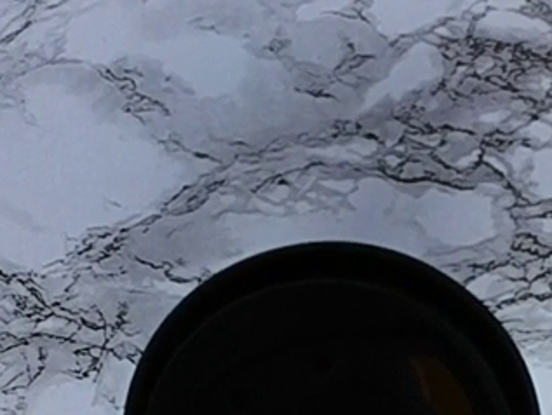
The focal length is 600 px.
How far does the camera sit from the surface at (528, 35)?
approx. 24.1 centimetres
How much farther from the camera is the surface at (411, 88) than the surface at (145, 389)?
approx. 13.0 centimetres
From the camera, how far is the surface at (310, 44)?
approx. 25.3 centimetres
